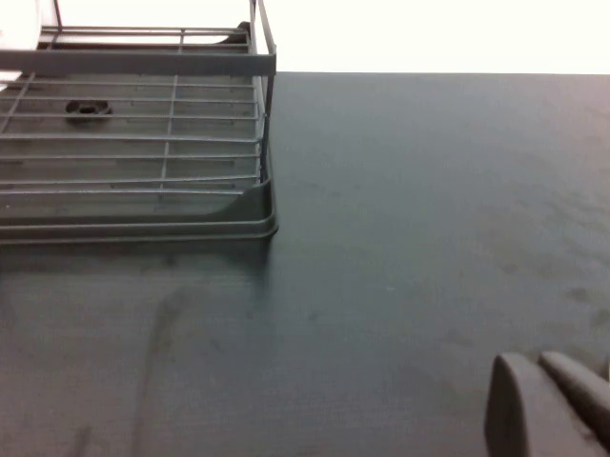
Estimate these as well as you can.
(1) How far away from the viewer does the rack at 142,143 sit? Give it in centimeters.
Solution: About 47.9 cm.
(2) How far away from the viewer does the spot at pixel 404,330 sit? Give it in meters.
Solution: About 0.353 m.
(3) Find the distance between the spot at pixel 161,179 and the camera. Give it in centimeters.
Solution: About 43.0 cm.
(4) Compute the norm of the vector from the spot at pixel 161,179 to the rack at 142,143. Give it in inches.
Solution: About 2.6 in.
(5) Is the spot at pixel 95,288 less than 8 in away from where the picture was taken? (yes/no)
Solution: No.
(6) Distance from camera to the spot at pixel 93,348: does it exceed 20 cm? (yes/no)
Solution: Yes.
